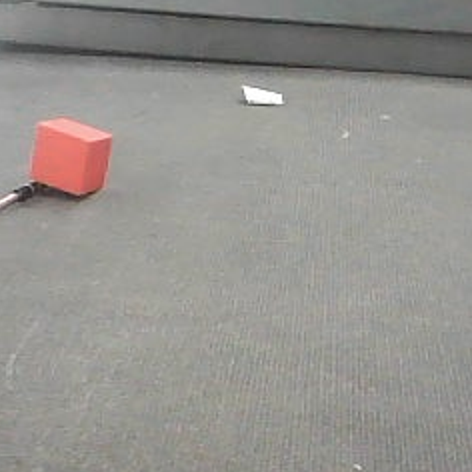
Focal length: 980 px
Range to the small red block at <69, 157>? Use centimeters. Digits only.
59.8
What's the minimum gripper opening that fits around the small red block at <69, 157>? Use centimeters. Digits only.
4.4
